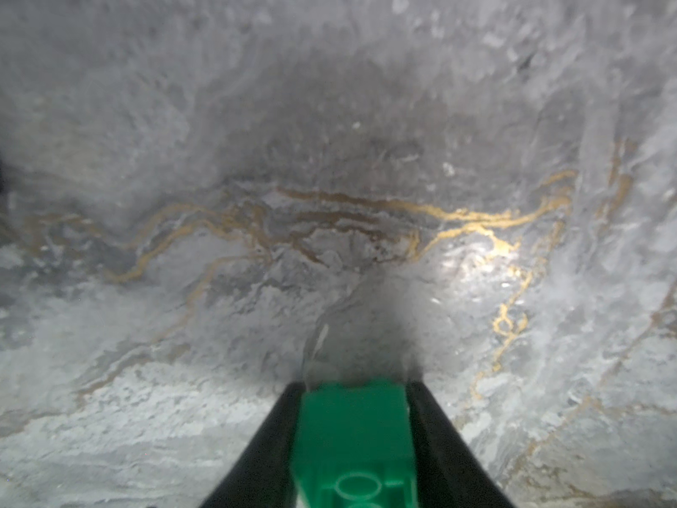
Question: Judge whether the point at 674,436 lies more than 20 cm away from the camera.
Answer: No

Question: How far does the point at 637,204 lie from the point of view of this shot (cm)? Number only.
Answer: 6.2

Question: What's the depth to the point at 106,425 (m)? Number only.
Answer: 0.115

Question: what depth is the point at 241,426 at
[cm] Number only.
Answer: 11.1

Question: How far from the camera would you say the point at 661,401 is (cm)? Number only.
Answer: 9.2

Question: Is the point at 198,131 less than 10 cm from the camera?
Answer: Yes

